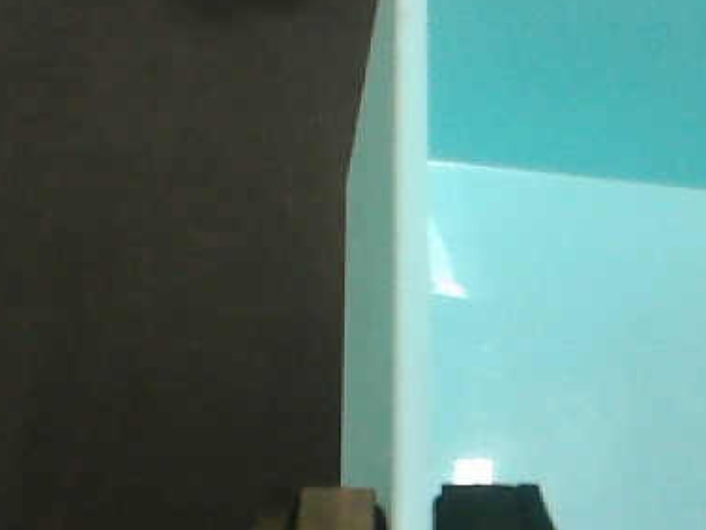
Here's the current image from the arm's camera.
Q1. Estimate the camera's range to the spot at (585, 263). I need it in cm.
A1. approx. 23.8 cm

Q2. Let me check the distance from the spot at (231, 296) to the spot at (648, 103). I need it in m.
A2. approx. 0.368 m

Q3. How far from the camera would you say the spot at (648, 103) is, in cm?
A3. approx. 23.2 cm

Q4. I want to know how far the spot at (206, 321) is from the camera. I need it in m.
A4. approx. 0.550 m

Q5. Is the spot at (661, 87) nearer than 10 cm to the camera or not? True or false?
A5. false

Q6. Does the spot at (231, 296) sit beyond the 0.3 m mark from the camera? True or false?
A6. true

